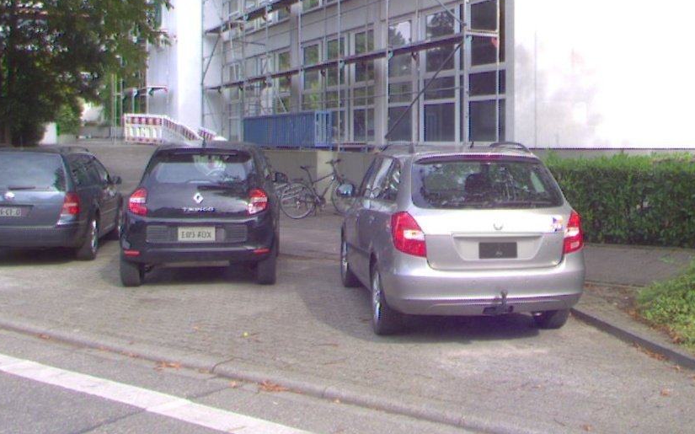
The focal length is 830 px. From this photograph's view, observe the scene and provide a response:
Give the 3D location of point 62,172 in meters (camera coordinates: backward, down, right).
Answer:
(-10.76, -0.55, -3.51)

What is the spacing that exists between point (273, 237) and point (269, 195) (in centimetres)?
51

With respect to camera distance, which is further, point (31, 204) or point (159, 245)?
point (31, 204)

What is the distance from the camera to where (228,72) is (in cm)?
3148

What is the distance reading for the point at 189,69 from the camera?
30.9 meters

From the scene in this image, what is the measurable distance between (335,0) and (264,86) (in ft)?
20.5

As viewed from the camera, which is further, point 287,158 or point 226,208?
point 287,158

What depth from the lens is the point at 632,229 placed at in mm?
11495

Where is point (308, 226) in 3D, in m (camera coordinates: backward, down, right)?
(-15.52, 0.15, -0.69)

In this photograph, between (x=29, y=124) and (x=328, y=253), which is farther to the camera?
(x=29, y=124)

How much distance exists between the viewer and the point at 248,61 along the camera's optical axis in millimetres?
26275

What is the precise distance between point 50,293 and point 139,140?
22.4 meters

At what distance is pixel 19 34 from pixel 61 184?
11.0 metres

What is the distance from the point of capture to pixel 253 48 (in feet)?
93.5

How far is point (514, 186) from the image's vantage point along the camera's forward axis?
25.8ft

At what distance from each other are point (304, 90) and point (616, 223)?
14545 millimetres

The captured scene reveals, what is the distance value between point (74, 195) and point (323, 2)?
13830mm

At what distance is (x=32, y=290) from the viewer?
30.0ft

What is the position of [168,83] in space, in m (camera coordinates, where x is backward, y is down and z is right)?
(-32.68, -5.03, -6.87)

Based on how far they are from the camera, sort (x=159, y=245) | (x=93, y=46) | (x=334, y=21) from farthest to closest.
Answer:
(x=334, y=21) → (x=93, y=46) → (x=159, y=245)

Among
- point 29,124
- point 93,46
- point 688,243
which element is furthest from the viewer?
point 29,124

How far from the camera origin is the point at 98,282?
9514mm

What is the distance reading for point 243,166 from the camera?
942 cm
